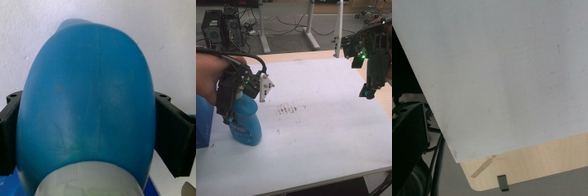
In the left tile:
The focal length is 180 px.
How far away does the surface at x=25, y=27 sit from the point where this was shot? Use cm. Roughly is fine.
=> 19 cm.
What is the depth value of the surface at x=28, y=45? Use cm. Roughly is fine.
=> 20 cm.
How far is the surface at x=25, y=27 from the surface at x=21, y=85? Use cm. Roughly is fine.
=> 7 cm.
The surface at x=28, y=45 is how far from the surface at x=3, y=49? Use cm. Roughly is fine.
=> 3 cm.
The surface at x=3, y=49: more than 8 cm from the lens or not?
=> Yes.
